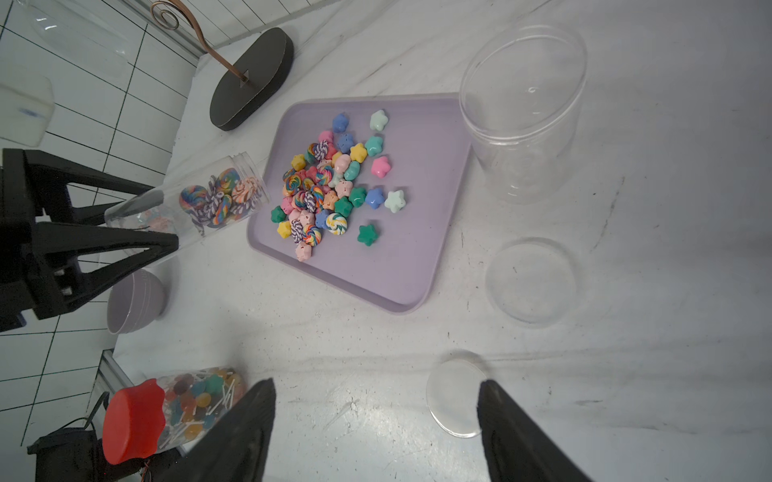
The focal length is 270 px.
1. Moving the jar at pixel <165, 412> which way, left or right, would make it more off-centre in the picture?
left
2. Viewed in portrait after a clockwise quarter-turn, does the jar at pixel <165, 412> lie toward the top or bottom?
top
